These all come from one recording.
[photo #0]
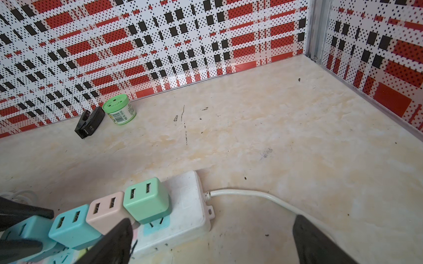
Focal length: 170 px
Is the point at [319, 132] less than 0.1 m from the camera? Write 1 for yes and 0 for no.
0
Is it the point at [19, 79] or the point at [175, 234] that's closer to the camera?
The point at [175, 234].
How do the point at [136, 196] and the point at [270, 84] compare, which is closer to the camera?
The point at [136, 196].
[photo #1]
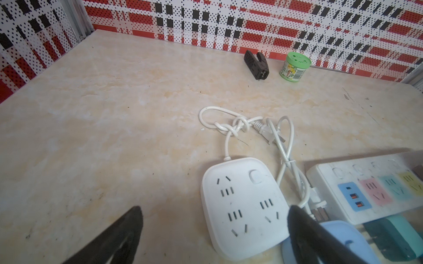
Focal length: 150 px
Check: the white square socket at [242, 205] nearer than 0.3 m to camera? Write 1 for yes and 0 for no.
1
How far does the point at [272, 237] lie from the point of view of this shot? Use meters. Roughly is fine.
0.16 m.
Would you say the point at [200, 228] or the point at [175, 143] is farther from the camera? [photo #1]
The point at [175, 143].
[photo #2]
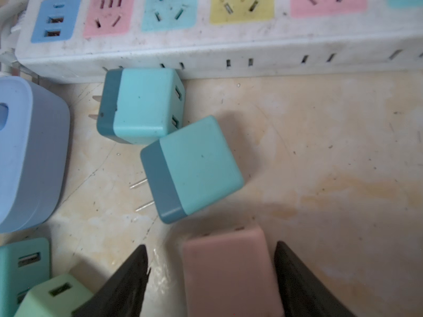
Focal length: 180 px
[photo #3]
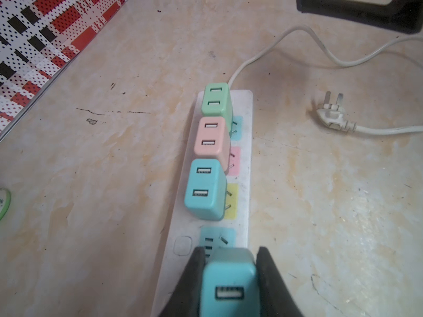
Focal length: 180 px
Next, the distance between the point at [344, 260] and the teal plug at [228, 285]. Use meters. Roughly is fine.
0.15 m.
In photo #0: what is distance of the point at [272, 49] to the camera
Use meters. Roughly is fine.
0.52 m.
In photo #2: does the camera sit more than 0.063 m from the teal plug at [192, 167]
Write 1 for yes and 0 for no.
1
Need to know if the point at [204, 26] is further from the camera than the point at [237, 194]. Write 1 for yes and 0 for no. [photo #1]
1
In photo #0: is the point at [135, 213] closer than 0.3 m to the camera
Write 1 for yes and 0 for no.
1
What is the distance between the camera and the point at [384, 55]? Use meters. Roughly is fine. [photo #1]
0.55 m.
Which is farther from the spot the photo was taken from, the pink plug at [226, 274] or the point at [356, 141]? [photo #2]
The point at [356, 141].
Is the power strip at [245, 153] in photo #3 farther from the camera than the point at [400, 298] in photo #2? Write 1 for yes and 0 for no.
1
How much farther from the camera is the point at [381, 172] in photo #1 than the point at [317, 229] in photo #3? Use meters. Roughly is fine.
0.06 m.
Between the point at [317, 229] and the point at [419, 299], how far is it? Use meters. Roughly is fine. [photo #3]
0.09 m.
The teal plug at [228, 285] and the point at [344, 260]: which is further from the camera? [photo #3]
The point at [344, 260].
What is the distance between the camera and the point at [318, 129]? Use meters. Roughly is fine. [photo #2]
0.11 m.
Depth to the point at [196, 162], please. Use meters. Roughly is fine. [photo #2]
0.09 m.
